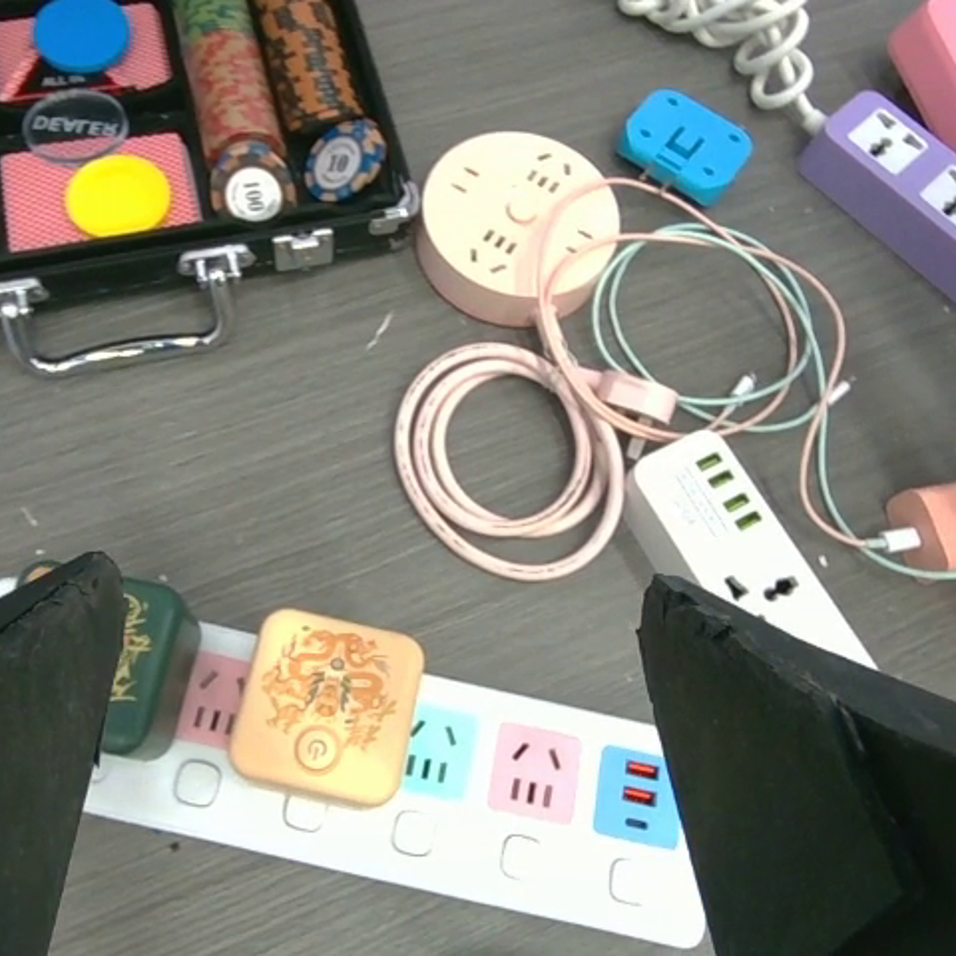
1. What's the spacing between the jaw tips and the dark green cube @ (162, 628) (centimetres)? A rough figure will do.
about 16 cm
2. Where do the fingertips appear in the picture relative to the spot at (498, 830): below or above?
above
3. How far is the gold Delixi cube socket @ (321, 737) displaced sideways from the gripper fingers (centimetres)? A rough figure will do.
left 2 cm
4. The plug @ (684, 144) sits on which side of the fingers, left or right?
right
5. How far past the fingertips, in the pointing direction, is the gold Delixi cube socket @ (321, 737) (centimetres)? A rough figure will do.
about 3 cm
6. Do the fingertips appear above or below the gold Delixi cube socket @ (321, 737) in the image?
above
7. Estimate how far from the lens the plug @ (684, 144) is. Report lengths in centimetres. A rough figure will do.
about 46 cm
